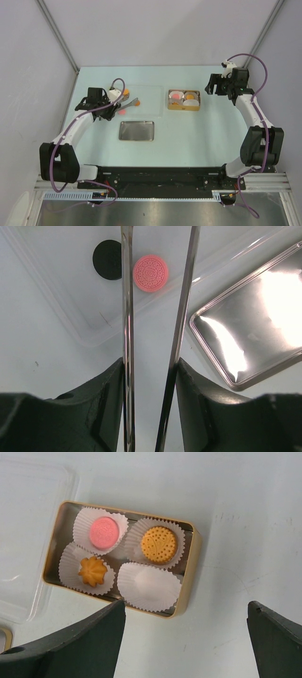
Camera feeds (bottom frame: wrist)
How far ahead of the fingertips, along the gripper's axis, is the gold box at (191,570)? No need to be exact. Ignoring sideways offset, the gold box at (191,570) is ahead of the fingertips along the gripper's pointing direction by 12 centimetres.
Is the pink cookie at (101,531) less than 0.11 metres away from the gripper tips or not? no
